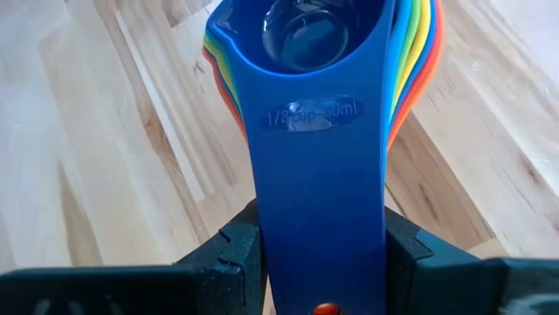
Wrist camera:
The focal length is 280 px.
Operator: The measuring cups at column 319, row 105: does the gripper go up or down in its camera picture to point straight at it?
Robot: up
